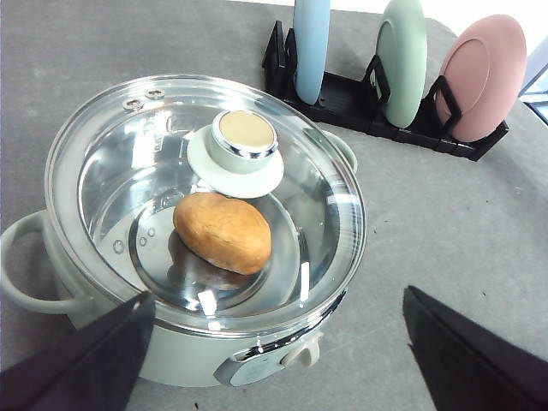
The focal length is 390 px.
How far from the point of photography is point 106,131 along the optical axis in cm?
31.0

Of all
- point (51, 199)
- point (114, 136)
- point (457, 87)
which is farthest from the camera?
point (457, 87)

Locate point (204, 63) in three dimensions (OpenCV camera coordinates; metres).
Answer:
(-0.129, -0.226, 0.624)

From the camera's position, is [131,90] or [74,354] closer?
[74,354]

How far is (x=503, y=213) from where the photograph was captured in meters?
0.655

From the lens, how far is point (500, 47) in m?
0.560

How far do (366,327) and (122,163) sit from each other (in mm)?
306

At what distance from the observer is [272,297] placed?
374mm

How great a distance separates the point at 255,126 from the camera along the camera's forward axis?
269mm

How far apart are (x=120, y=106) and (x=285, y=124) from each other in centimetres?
14.8

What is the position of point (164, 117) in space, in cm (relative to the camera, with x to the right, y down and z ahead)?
(-10.9, -7.9, 35.5)

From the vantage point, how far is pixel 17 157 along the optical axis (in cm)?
41.8

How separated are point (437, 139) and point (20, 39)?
0.650m

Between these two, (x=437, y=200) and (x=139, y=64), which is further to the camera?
(x=437, y=200)

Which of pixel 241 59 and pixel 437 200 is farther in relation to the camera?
pixel 241 59

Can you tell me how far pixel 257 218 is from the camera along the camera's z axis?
0.343 metres

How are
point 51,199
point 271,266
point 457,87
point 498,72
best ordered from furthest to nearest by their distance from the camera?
point 457,87
point 498,72
point 271,266
point 51,199

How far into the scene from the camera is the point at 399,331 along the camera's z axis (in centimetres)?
44.9

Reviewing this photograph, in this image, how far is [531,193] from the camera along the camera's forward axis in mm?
720

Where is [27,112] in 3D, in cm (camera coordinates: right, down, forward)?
(-30.0, -10.8, 45.6)

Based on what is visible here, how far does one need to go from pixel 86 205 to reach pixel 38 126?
0.760ft

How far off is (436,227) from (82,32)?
23.29 inches

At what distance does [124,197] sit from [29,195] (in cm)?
11.8
